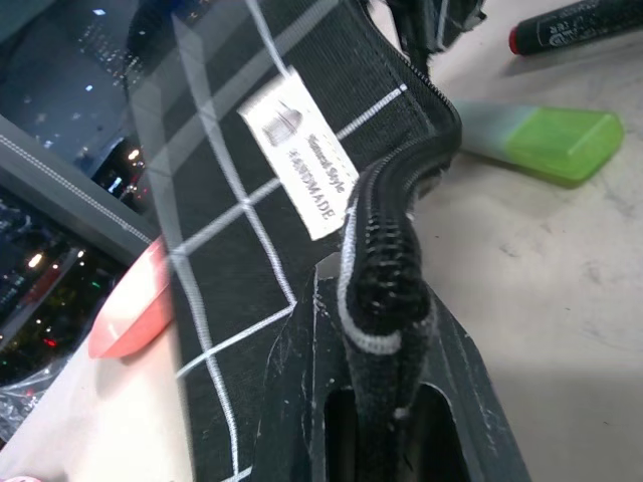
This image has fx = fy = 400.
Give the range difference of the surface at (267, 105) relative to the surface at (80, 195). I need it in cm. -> -62.1 centimetres
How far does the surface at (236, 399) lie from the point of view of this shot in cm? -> 12.0 centimetres
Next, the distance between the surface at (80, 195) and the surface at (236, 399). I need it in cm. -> 79.1 centimetres
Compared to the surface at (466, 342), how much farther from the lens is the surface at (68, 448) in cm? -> 28.6 centimetres
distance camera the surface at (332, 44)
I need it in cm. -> 12.8 centimetres
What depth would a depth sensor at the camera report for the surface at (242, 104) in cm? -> 14.8 centimetres
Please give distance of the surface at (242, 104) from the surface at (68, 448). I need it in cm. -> 36.9 centimetres
